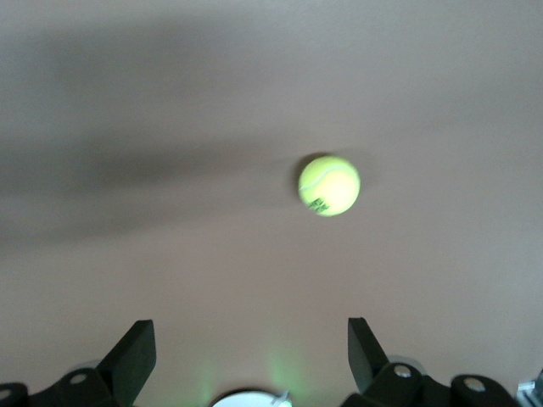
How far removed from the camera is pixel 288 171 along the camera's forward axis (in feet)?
1.300

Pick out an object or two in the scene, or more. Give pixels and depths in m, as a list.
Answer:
- yellow tennis ball (330,184): 0.350 m

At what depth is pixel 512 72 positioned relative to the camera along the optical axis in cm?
36.7

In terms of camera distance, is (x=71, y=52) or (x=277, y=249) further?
(x=277, y=249)

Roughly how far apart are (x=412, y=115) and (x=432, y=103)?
2.5cm

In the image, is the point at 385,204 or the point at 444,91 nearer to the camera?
the point at 444,91

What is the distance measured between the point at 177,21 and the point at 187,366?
0.525m

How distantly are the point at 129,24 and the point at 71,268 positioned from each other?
31.1 centimetres

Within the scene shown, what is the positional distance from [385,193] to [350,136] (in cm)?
9.9

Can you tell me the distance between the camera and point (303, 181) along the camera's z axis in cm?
36.7

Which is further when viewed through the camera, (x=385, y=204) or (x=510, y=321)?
(x=510, y=321)

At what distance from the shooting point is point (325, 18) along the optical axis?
316mm

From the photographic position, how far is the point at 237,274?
0.469 m

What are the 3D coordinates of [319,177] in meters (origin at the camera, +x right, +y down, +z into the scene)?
(0.049, -0.029, 0.353)

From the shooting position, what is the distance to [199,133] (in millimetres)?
358

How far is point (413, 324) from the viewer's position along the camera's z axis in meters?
0.584

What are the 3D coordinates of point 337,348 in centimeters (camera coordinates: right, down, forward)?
(11.5, 26.1, 59.2)

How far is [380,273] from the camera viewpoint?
50.5 cm
